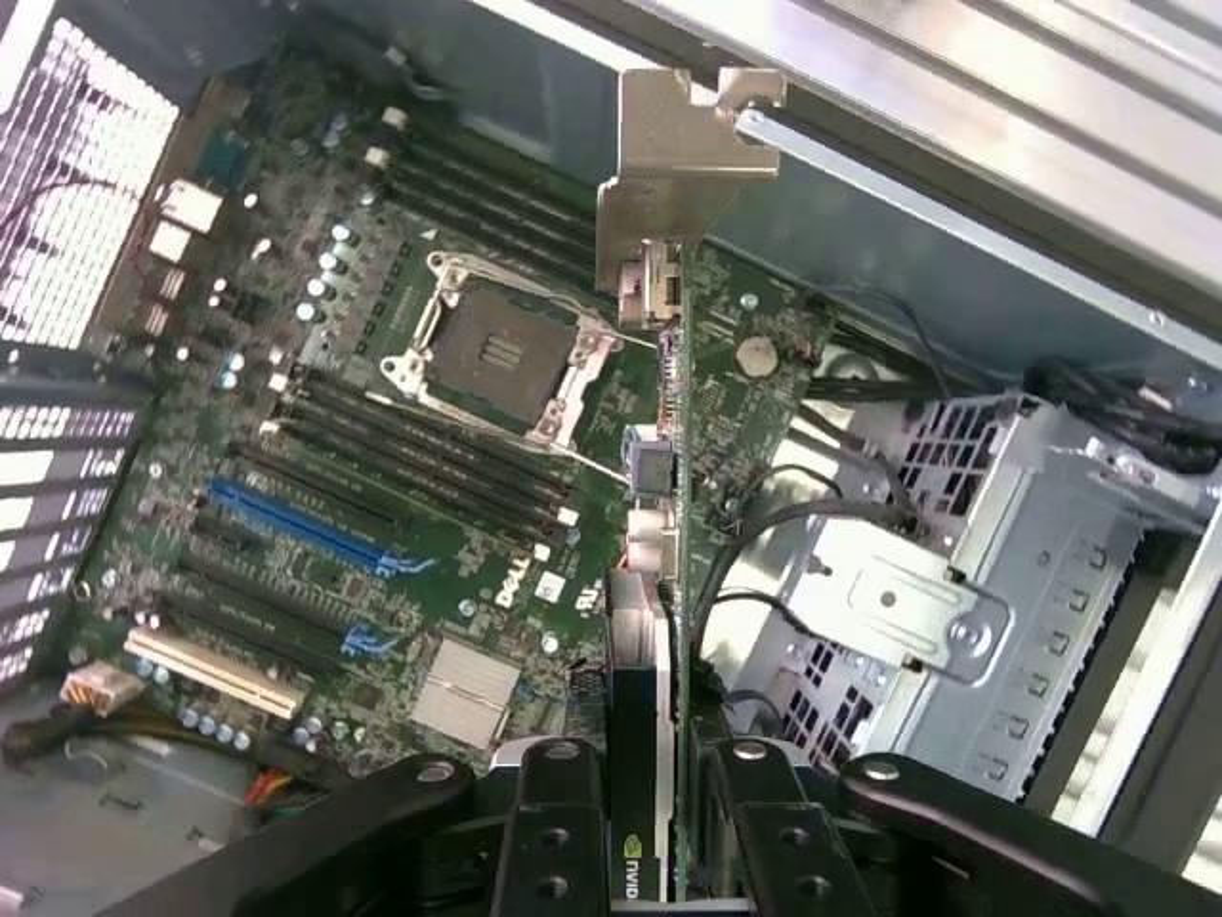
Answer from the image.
At what distance from the camera does the motherboard appear? In this image, the depth of the motherboard is roughly 36.6 centimeters.
Can I get the width of the CPU socket? The span of the CPU socket from edge to edge is 8.5 centimeters.
Estimate the distance between the camera and the CPU socket. The depth of the CPU socket is 36.4 centimeters.
